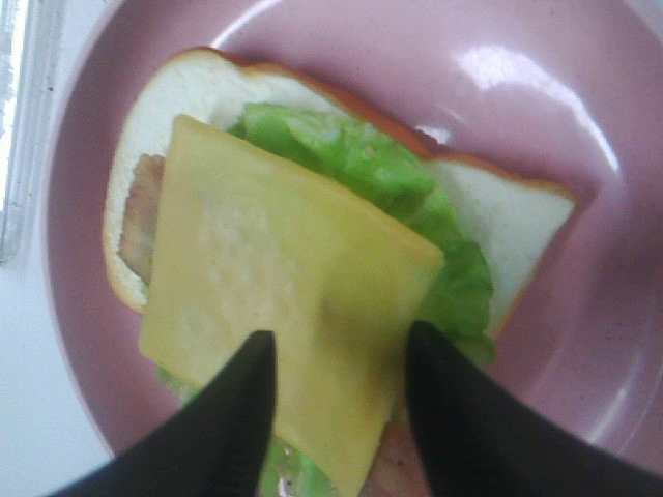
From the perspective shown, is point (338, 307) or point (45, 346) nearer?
point (338, 307)

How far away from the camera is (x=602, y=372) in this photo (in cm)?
14.2

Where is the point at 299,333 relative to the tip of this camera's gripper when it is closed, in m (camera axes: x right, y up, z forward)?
(-0.009, 0.003, 0.020)

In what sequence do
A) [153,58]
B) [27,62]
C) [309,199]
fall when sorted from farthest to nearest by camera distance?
[27,62] > [153,58] > [309,199]

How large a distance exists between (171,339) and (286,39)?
0.334 ft

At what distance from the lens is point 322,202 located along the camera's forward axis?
13.1cm

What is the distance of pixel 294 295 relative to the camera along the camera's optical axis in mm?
139

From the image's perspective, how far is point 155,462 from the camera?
0.070 metres

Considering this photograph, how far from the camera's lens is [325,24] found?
161 millimetres

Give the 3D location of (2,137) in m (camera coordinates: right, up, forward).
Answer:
(-0.148, 0.042, 0.236)

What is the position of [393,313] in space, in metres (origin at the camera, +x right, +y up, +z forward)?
(0.015, -0.020, 0.127)

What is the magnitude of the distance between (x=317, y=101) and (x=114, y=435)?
0.140m

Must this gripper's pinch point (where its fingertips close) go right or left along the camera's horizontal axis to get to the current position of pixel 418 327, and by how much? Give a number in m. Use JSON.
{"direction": "right", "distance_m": 0.019}

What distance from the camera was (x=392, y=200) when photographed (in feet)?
0.447

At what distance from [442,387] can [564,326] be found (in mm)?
72

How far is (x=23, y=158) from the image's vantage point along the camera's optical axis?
0.233 meters

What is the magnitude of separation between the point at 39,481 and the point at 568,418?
0.836 feet

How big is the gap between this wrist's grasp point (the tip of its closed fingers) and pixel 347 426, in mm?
29

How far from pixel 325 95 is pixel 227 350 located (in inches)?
3.11

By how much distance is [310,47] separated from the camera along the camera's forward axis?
0.164 m

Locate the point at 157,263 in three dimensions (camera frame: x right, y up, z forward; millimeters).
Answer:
(-54, -10, 163)

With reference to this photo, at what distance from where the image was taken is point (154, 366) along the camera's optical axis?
0.656ft

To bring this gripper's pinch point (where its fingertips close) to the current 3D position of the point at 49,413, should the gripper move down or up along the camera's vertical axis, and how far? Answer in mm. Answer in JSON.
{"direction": "down", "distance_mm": 57}

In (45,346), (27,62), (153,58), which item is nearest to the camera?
(153,58)

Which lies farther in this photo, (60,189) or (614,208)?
(60,189)

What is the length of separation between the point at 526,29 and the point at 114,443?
0.188 meters

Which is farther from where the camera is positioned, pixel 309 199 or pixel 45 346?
pixel 45 346
